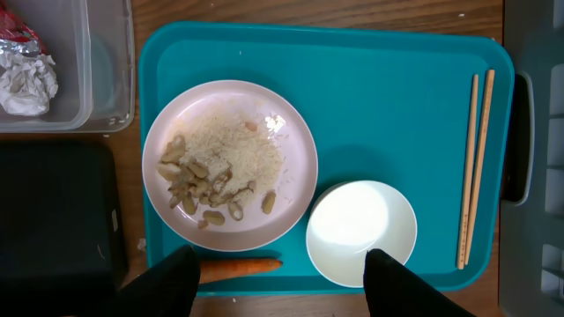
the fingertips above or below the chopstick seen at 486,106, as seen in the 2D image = Below.
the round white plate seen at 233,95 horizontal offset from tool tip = Left: 2.1 inches.
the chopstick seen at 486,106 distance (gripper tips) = 13.8 inches.
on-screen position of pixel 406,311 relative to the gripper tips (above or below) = Below.
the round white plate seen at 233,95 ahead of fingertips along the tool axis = 9.3 inches.
